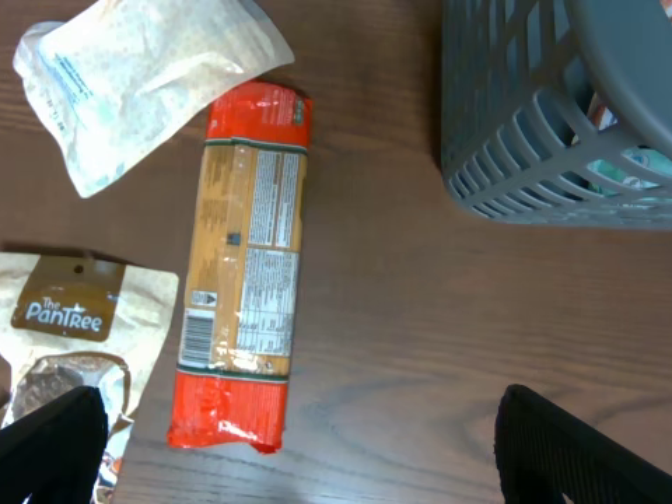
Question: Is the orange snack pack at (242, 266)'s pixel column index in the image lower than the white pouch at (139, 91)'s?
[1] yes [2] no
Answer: [2] no

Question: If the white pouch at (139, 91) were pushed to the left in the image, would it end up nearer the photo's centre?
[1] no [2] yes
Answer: [1] no

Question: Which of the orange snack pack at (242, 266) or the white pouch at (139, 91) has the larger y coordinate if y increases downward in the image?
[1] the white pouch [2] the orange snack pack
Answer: [2] the orange snack pack

